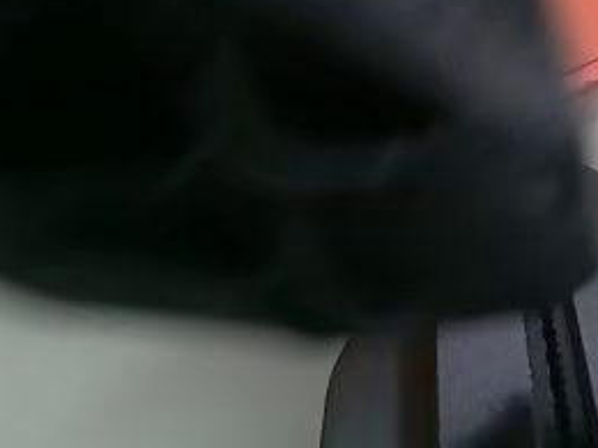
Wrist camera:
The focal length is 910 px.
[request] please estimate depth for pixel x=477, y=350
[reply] The distance between the camera and pixel x=477, y=350 comes out to 68 millimetres.
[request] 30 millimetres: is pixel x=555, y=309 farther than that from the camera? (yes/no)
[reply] yes
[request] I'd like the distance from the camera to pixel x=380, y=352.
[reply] The estimated depth of pixel x=380, y=352 from the camera is 73 millimetres.
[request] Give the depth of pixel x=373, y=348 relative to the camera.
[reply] From where the picture was taken, pixel x=373, y=348 is about 74 millimetres away.
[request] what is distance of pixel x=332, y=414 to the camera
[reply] Along the camera's viewing axis, pixel x=332, y=414 is 69 millimetres out.
